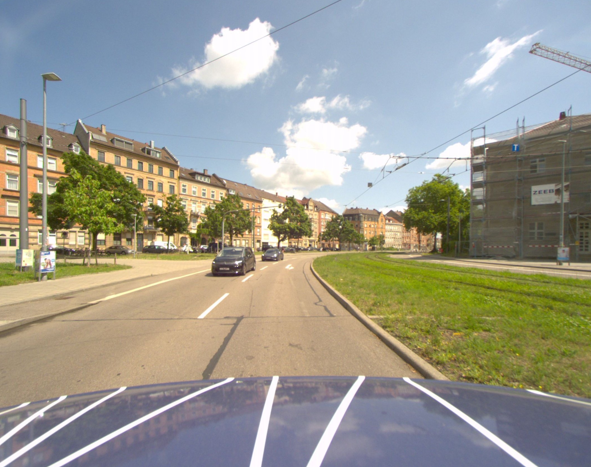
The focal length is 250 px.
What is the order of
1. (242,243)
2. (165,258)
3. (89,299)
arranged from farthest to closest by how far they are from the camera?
1. (242,243)
2. (165,258)
3. (89,299)

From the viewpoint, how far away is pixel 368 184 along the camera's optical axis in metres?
18.3

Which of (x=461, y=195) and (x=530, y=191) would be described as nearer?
(x=530, y=191)

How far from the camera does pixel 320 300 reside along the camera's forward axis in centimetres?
790

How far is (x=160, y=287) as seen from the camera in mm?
10516

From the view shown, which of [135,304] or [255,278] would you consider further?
[255,278]

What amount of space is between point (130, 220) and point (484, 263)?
125 feet

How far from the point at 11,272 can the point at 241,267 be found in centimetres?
1216

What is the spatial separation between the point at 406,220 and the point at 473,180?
26530mm

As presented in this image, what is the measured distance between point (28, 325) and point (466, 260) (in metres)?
32.2

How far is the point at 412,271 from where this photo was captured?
616 inches

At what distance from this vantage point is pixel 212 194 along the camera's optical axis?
6063cm

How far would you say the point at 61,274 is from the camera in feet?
42.2

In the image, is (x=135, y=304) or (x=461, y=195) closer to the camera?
(x=135, y=304)

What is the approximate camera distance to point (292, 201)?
58142 millimetres

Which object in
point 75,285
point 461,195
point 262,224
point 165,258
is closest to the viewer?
point 75,285

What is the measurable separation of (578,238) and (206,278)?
35026 mm

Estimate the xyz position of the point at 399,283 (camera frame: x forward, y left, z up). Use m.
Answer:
(10.05, -3.94, -1.96)

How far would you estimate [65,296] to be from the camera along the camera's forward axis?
8.01 m

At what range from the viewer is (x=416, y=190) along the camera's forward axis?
2441 inches

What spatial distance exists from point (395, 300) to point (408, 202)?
190ft

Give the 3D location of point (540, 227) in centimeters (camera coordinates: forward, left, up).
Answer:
(2852, -2508, 53)

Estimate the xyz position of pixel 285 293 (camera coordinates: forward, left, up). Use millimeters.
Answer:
(8985, 407, -2170)
